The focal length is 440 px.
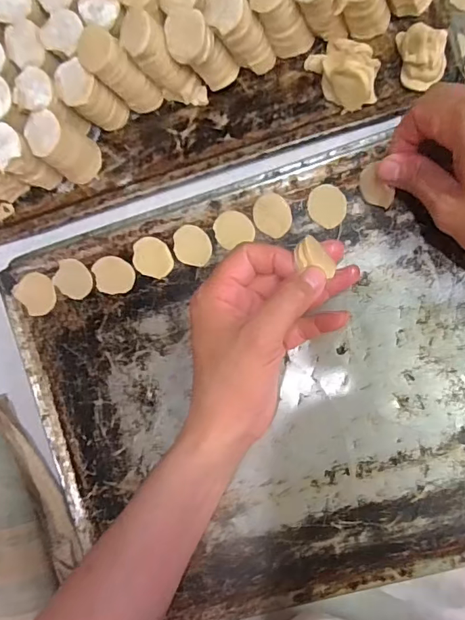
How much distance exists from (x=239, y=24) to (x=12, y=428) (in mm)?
359

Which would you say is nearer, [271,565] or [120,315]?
[271,565]

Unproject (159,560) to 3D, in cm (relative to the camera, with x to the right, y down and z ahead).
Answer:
(-5.0, 17.2, 28.4)

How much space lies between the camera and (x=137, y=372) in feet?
1.255

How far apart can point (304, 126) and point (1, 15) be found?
23.2cm

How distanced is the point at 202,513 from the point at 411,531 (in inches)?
6.54

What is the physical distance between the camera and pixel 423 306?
0.331 metres

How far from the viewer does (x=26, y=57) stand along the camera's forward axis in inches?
15.97

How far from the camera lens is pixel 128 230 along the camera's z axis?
0.393 meters

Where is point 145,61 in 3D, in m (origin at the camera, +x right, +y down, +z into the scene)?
(-0.056, -0.172, 0.386)

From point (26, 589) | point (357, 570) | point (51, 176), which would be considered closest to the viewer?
point (357, 570)

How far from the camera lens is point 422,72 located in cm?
34.8

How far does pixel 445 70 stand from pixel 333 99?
0.085 metres

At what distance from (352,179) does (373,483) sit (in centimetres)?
23.9

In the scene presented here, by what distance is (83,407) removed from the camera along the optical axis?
1.277ft

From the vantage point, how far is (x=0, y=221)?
43.8cm

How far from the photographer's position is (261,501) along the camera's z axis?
34.0cm

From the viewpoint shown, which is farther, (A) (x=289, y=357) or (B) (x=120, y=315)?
(B) (x=120, y=315)

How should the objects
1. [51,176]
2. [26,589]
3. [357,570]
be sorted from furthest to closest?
[51,176] > [26,589] > [357,570]

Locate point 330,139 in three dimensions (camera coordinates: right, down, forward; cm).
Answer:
(8.1, -12.6, 36.8)

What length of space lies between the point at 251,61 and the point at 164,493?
12.95 inches

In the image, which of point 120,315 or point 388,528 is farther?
point 120,315

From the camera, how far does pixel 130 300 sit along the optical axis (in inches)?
15.43
